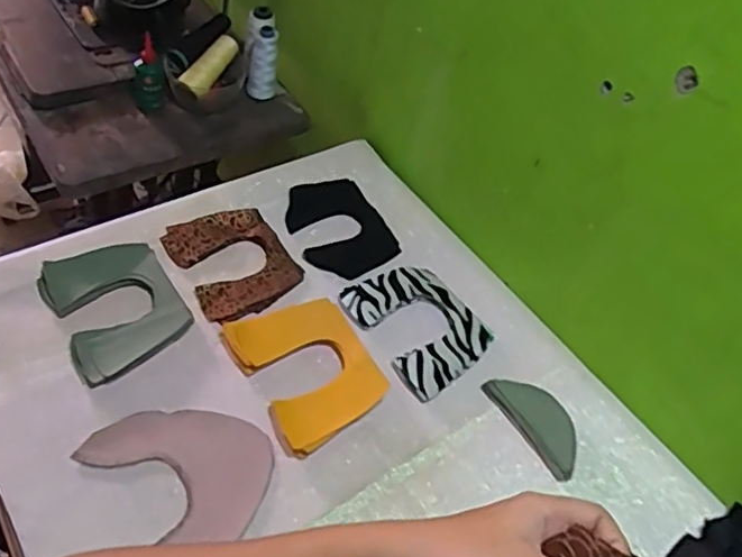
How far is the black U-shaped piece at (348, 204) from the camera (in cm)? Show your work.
Opposite edges: (301, 184), (359, 277)
Physical size ≈ 14.0 cm
Size in the image = √((359 - 301)² + (277 - 184)²) = 110 px
Focal length ≈ 670 px
Distance from the camera = focal length × physical size / size in the image = 670 × 14.0 / 110 = 85.3 cm
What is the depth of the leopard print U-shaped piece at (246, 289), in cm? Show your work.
Opposite edges: (205, 215), (264, 310)
Physical size ≈ 13.2 cm
Size in the image = √((264 - 205)² + (310 - 215)²) = 112 px
Distance from the camera = focal length × physical size / size in the image = 670 × 13.2 / 112 = 79.0 cm
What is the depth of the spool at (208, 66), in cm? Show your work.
Opposite edges: (188, 90), (237, 41)
Physical size ≈ 10.1 cm
Size in the image = √((237 - 188)² + (90 - 41)²) = 69 px
Distance from the camera = focal length × physical size / size in the image = 670 × 10.1 / 69 = 98.1 cm
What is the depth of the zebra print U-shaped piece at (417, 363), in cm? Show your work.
Opposite edges: (374, 275), (459, 378)
Physical size ≈ 15.2 cm
Size in the image = √((459 - 374)² + (378 - 275)²) = 134 px
Distance from the camera = focal length × physical size / size in the image = 670 × 15.2 / 134 = 76.0 cm
